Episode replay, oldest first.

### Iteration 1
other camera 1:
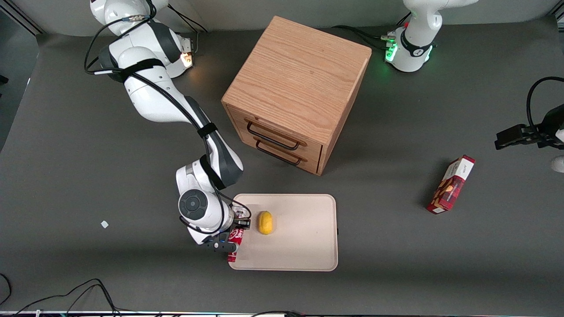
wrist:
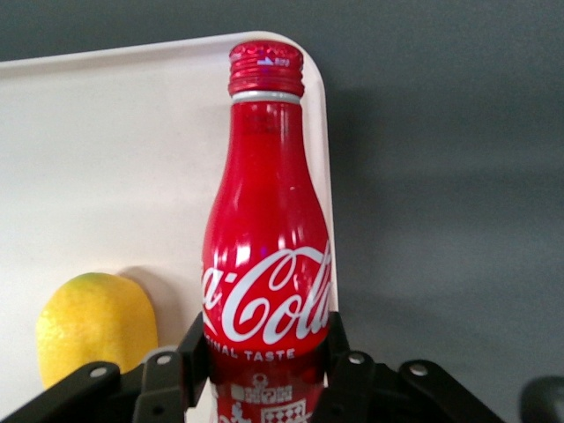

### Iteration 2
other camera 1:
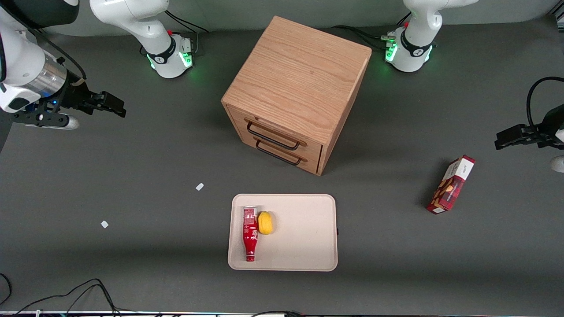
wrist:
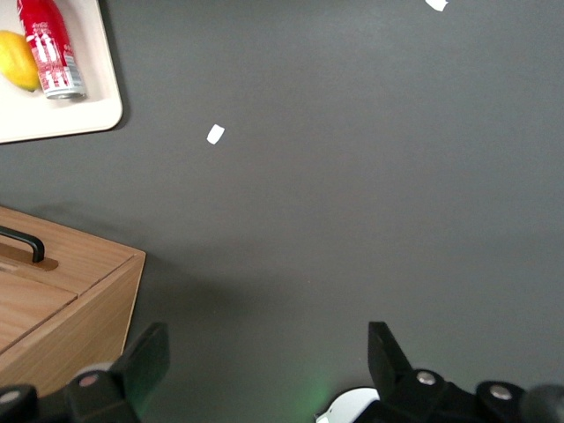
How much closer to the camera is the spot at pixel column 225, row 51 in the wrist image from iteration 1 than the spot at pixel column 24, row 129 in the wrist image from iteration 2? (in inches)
13.8 in
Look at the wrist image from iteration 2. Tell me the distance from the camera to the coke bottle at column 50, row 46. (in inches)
18.3 in
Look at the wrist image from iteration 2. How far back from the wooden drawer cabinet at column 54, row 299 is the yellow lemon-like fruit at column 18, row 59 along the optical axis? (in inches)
2.7 in
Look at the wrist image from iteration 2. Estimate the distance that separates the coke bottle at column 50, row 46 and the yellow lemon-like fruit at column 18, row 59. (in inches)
2.1 in
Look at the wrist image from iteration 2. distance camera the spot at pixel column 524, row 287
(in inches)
23.1 in
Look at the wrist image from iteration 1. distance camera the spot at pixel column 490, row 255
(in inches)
7.3 in
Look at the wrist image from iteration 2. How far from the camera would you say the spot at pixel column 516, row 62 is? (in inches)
19.7 in
